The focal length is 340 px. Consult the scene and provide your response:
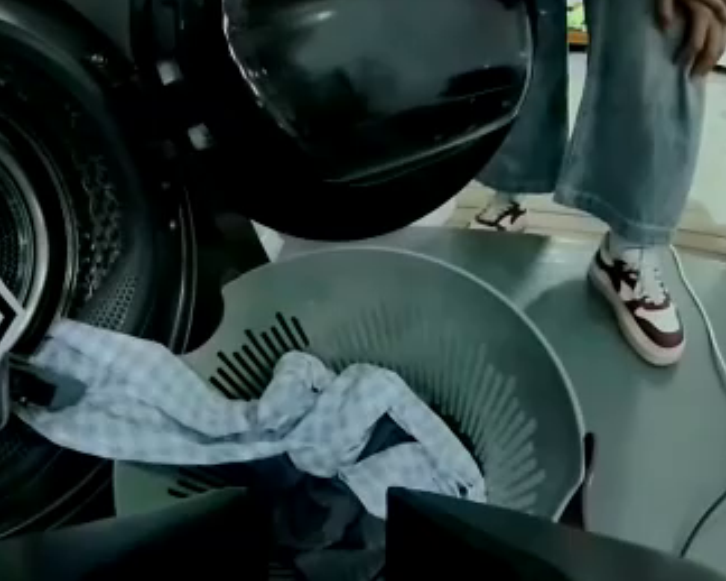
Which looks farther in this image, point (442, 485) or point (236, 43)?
point (442, 485)

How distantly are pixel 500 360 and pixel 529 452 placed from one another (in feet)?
0.256

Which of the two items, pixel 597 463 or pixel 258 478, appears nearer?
pixel 258 478

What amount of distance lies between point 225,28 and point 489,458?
0.474 meters

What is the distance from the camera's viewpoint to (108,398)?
0.245m

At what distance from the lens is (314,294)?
1.198 feet

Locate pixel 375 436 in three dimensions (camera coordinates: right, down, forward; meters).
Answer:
(0.015, 0.152, 0.334)

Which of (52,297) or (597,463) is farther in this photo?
(52,297)

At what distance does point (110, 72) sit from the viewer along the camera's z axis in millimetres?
233

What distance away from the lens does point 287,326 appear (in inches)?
15.15

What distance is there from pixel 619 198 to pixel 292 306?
49.0 centimetres

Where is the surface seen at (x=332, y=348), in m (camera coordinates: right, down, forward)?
(-0.038, 0.074, 0.423)

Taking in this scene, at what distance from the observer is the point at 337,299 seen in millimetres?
369

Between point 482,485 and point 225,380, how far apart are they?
32.3 cm

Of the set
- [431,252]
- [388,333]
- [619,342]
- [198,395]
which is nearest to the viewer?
[198,395]

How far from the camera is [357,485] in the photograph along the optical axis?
290 millimetres

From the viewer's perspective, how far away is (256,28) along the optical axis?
23.3 centimetres

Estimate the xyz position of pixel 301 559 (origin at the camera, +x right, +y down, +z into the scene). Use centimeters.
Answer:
(-5.8, 27.0, 27.4)

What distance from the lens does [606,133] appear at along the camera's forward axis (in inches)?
16.20

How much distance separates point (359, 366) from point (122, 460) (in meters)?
0.264

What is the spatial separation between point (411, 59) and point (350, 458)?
0.403 metres

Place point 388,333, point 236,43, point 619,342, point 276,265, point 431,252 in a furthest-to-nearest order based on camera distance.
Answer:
point 431,252
point 619,342
point 388,333
point 276,265
point 236,43

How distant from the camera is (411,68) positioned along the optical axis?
1.022 feet
